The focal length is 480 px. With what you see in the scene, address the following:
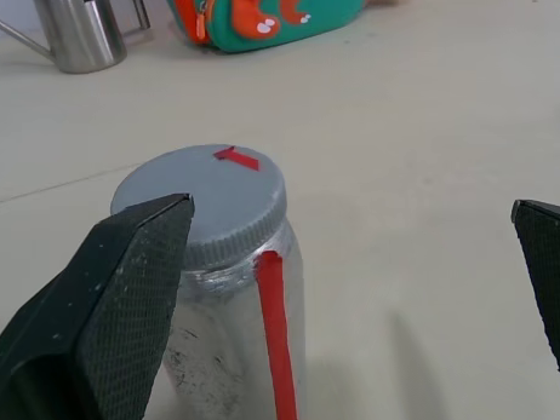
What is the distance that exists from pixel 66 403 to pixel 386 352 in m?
0.16

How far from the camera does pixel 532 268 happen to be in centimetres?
9.3

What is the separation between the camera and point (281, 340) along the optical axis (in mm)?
145

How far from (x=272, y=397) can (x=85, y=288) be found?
10.7cm

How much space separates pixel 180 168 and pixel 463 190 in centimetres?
20.2

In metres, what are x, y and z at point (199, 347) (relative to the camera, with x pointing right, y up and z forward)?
(-0.022, -0.037, 0.134)

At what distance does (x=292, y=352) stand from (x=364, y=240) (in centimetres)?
11.3

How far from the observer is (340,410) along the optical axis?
7.29 inches

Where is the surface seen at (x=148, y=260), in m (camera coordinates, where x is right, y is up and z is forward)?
(-0.021, -0.008, 0.080)

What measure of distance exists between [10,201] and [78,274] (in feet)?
0.95

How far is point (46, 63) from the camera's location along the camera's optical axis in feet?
1.67

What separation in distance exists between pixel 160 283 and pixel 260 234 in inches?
1.58

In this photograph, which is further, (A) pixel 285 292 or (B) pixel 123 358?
(A) pixel 285 292

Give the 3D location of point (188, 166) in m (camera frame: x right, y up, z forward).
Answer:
(-0.026, 0.013, 0.139)

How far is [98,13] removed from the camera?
0.47 m

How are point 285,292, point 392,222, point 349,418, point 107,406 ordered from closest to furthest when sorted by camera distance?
1. point 107,406
2. point 285,292
3. point 349,418
4. point 392,222

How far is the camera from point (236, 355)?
0.451 feet

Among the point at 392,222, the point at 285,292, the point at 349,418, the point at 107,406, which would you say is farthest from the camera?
the point at 392,222

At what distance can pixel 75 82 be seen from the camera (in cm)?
46.4

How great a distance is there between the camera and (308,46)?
0.49 metres

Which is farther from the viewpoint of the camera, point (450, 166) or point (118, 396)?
point (450, 166)

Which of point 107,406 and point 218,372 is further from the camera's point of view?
point 218,372

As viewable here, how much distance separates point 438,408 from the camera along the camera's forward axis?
18.2 cm
